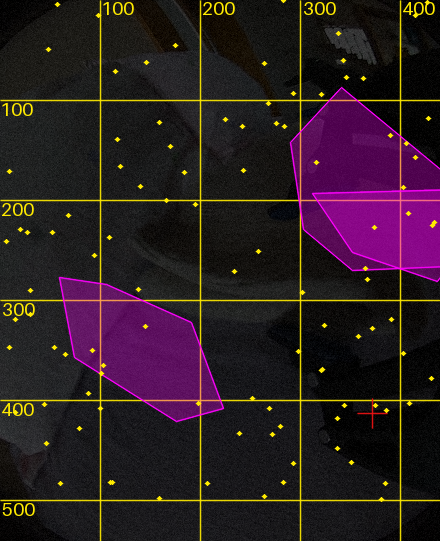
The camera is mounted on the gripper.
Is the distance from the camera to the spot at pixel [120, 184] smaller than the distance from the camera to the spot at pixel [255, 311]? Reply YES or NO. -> NO.
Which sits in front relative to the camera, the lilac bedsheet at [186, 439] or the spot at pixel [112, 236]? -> Looking at the lilac bedsheet at [186, 439] and the spot at pixel [112, 236], the camera sits closer to the lilac bedsheet at [186, 439].
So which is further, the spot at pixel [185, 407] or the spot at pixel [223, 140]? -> Comparing the spot at pixel [185, 407] with the spot at pixel [223, 140], the object at greater depth is the spot at pixel [223, 140].
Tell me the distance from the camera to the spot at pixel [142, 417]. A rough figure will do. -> The spot at pixel [142, 417] is at a depth of 110 millimetres.
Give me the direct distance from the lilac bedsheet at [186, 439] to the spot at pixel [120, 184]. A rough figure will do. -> The distance separating the lilac bedsheet at [186, 439] and the spot at pixel [120, 184] is roughly 203 millimetres.
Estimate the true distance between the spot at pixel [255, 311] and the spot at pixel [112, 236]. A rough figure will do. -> Between the spot at pixel [255, 311] and the spot at pixel [112, 236], the distance is 126 millimetres.
